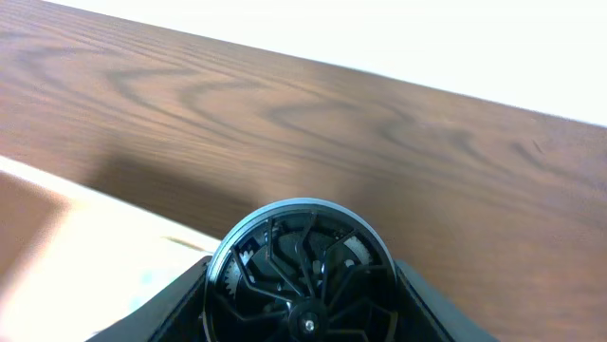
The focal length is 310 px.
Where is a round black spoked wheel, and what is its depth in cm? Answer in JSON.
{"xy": [300, 285], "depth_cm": 7.6}
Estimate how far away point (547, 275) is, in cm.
30.9
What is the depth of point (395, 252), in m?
0.308
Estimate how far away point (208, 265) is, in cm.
8.4
